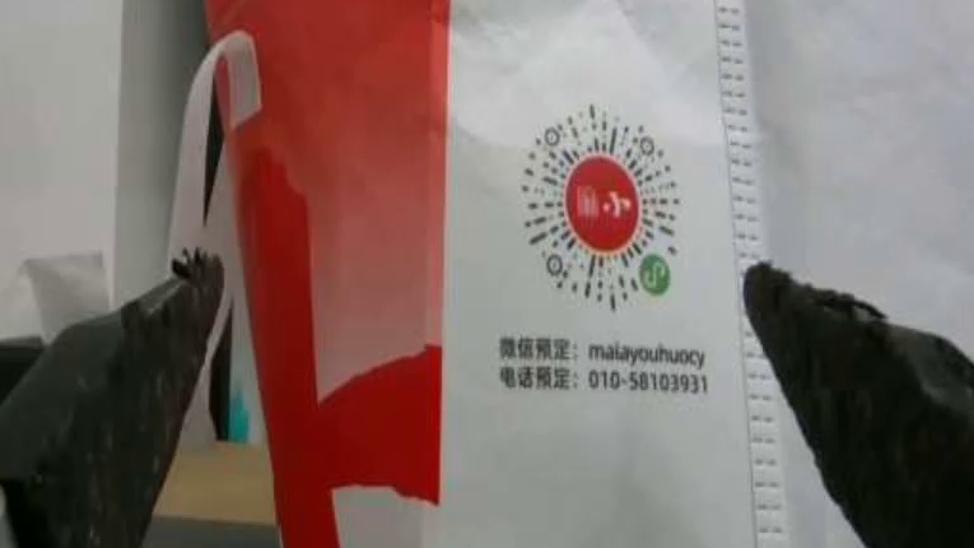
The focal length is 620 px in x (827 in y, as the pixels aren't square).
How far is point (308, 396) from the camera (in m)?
0.20
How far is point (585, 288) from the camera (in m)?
0.18
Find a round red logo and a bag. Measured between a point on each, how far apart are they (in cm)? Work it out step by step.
Round red logo: pixel (602, 193), depth ≈ 18.4 cm
Bag: pixel (484, 222), depth ≈ 18.2 cm
Gap in the image plane ≈ 3.6 cm
Depth gap = 18.4 - 18.2 = 0.2 cm
Straight-line distance = sqrt(gap in the image plane^2 + depth gap^2) = sqrt(3.6^2 + 0.2^2) = 3.6 cm
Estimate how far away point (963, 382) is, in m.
0.08
